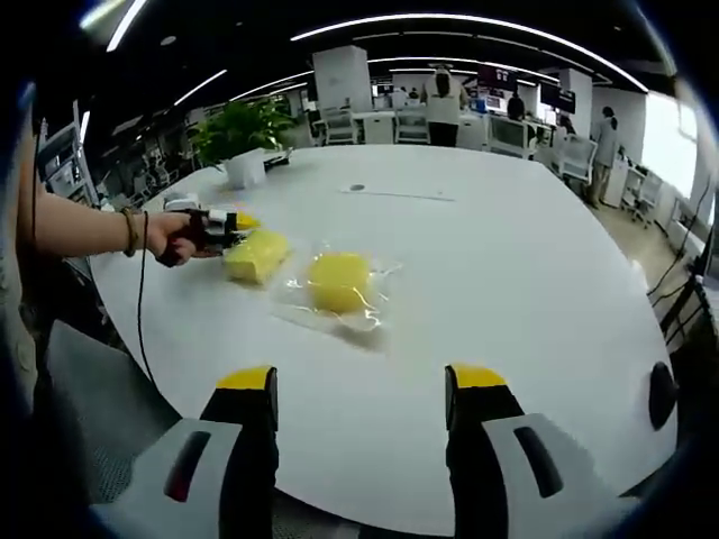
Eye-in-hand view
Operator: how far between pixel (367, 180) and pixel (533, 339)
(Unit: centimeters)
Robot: ~56.6 cm.
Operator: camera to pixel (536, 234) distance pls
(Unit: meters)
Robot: ~0.371 m.
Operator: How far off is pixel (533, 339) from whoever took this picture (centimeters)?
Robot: ~21.4 cm.
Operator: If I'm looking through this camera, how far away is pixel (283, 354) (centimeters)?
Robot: ~24.6 cm.
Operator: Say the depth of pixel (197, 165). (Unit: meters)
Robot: ~4.311 m.
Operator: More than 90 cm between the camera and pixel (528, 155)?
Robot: Yes.
